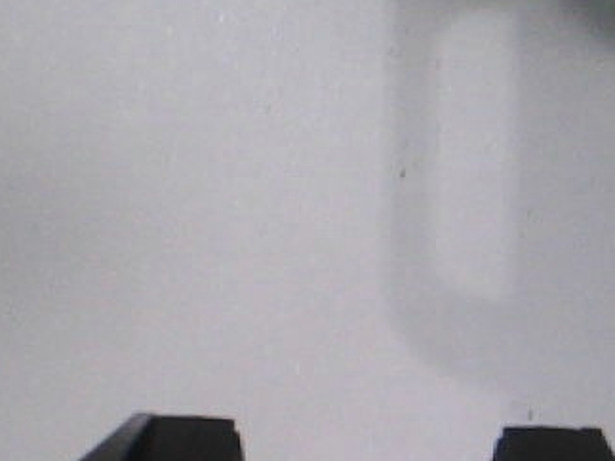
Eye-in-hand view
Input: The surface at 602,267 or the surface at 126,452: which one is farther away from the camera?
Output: The surface at 602,267
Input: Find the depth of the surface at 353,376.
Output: Around 30.3 centimeters
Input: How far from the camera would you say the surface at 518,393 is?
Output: Around 30.3 centimeters
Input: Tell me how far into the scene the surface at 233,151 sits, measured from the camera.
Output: Around 30.8 centimeters
